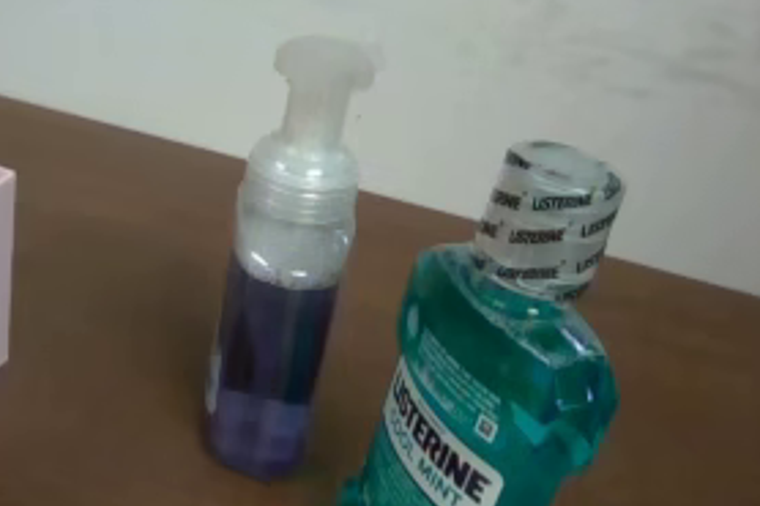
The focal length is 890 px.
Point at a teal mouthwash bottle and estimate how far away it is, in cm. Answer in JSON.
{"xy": [498, 408], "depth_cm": 23.0}
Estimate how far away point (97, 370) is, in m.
0.40
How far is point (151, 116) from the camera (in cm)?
64.8
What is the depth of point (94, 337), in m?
0.42
